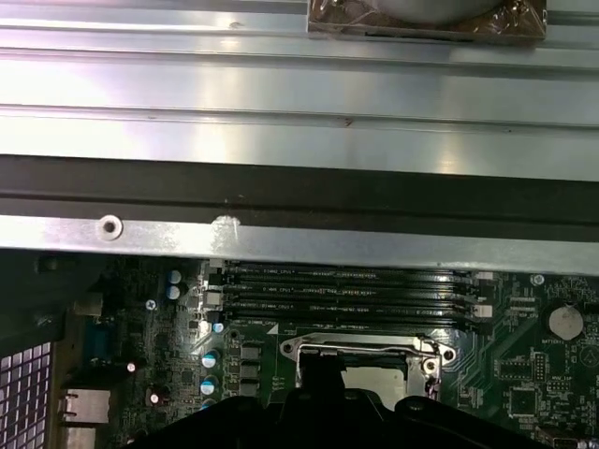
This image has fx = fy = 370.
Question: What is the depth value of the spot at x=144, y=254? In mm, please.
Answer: Its depth is about 74 millimetres.

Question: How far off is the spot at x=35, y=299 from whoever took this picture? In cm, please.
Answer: Close to 13.9 centimetres.

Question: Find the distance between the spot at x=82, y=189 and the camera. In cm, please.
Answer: The spot at x=82, y=189 sits about 7.3 centimetres away.

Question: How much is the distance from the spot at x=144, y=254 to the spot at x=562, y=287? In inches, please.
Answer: Close to 9.6 inches.

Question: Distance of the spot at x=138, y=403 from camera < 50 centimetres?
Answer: Yes.

